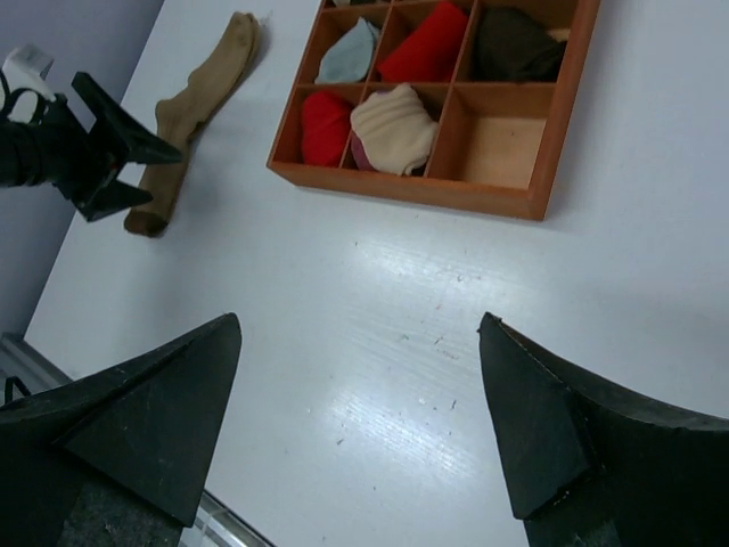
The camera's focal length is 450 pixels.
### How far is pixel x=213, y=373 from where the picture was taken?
Maybe 12.4 centimetres.

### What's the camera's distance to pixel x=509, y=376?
Pixel x=509, y=376 sits about 11.3 centimetres away.

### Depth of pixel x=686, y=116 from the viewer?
32.4 centimetres.

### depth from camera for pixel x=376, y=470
Roughly 37.1 centimetres from the viewpoint.

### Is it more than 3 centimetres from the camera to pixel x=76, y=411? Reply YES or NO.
YES

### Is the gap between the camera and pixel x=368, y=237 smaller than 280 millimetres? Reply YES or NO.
NO

